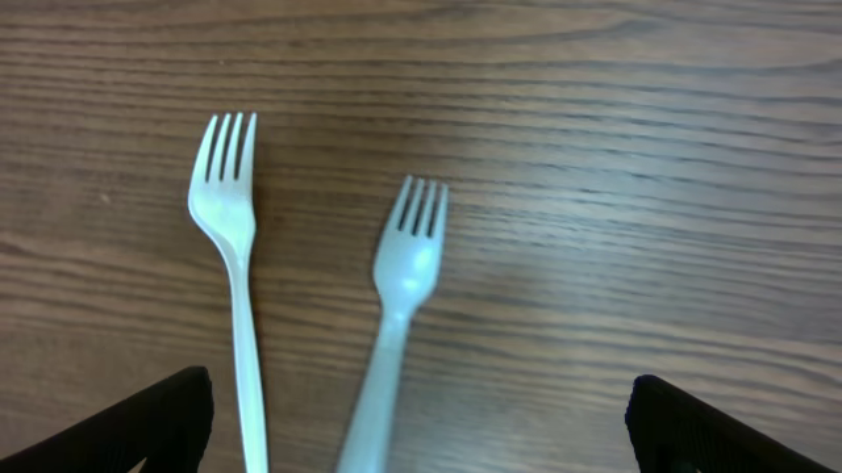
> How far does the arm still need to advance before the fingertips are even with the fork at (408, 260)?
8.3 cm
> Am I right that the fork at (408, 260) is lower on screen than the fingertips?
no
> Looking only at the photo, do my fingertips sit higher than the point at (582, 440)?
yes
